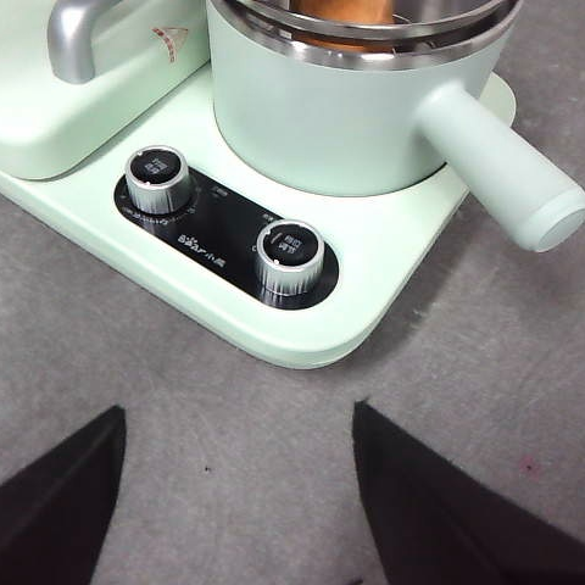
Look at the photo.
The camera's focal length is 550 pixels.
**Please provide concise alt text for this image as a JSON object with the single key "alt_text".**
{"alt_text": "A pale green kitchen appliance with two silver control knobs and a matching pot rests on a grey surface, with dark gripper fingers visible in the foreground."}

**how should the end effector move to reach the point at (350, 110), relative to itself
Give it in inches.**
Right by 2.1 inches, up by 2.3 inches and forward by 6.5 inches.

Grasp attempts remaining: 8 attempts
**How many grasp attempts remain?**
There are 8 grasp attempts remaining.

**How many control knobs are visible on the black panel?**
Two knobs

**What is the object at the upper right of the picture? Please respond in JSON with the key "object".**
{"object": "pale green pot with a long handle"}

